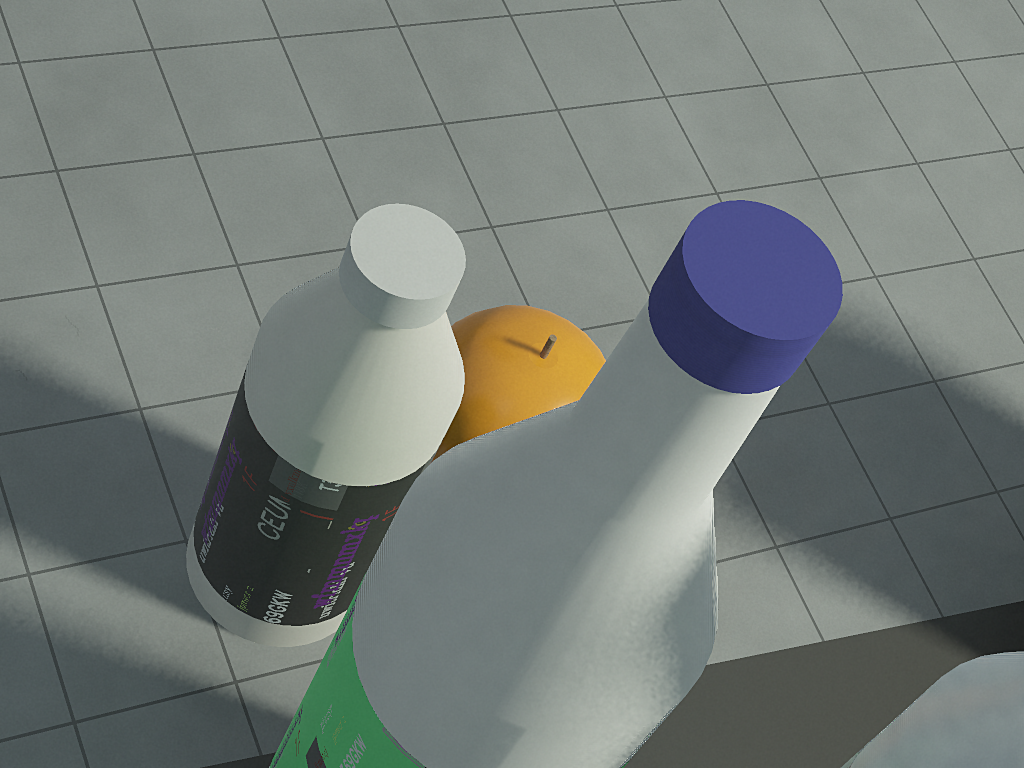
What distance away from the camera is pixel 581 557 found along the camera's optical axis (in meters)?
0.38

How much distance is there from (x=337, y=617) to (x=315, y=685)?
0.12 m

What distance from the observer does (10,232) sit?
2.171 ft

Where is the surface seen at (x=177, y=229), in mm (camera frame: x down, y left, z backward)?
(-54, 118, -683)

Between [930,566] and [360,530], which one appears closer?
[360,530]

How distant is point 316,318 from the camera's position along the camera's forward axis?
50.4 cm

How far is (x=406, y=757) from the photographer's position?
43.5 centimetres

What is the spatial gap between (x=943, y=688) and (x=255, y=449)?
20.0 centimetres

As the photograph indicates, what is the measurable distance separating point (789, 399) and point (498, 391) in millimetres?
155

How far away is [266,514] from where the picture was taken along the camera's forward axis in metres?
0.55

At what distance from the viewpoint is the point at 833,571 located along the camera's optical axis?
686 millimetres

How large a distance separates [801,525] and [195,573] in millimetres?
221

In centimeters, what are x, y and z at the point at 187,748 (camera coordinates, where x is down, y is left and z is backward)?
(10.9, 9.7, -57.9)

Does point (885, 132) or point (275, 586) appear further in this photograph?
point (885, 132)

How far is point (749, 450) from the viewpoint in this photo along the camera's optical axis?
0.70 metres

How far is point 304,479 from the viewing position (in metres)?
0.53

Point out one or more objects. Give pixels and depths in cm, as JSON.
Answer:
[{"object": "bottle", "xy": [330, 431], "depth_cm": 51.0}]

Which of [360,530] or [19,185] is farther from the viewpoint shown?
[19,185]
